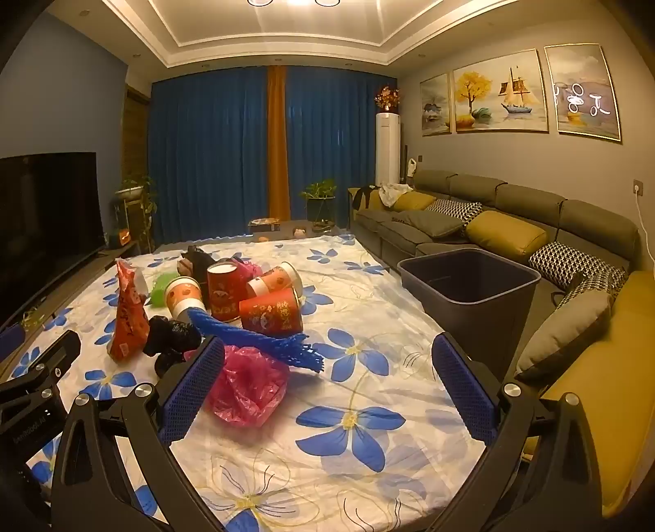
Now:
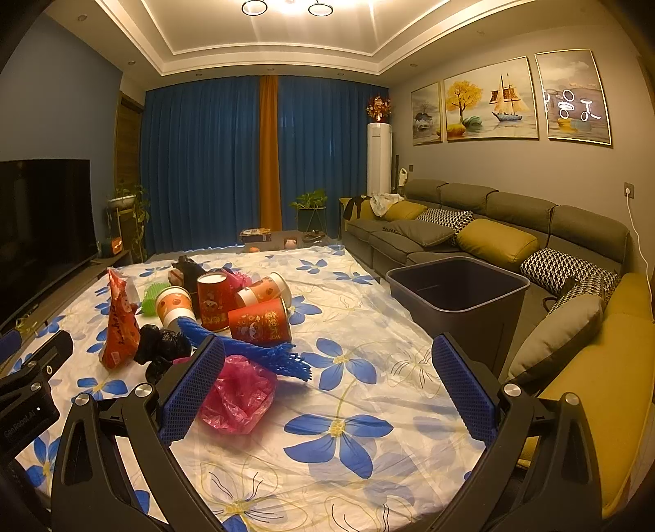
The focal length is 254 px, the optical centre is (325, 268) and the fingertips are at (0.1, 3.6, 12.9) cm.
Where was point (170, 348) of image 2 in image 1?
[181, 339]
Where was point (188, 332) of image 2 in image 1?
[199, 323]
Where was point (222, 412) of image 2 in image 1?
[233, 405]
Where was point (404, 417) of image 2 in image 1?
[416, 410]
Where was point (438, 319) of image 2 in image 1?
[450, 310]
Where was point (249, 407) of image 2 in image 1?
[261, 400]
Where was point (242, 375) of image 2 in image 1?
[255, 367]
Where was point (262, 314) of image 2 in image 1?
[273, 303]
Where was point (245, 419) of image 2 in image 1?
[257, 412]
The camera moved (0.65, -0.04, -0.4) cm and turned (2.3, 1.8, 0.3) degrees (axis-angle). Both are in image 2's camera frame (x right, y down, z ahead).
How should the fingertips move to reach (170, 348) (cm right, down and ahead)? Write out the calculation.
Match in image 1: (181, 339)
Lens distortion: too large to triangulate
Estimated depth ~ 27.6 cm
Right of the camera ~ -20.3 cm
Down from the camera ~ 10.6 cm
Offset = (right, down, depth) - fingertips = (-20.3, 10.6, 27.6) - (0.1, 3.6, 12.9) = (-20.4, 7.0, 14.7) cm
Is that point where the fingertips would close? no
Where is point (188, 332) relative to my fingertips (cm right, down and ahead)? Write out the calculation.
Match in image 1: (199, 323)
Lens distortion: too large to triangulate
Estimated depth ~ 28.3 cm
Right of the camera ~ -17.5 cm
Down from the camera ~ 8.3 cm
Offset = (right, down, depth) - fingertips = (-17.5, 8.3, 28.3) - (0.1, 3.6, 12.9) = (-17.6, 4.7, 15.4) cm
Is that point where the fingertips would close? no
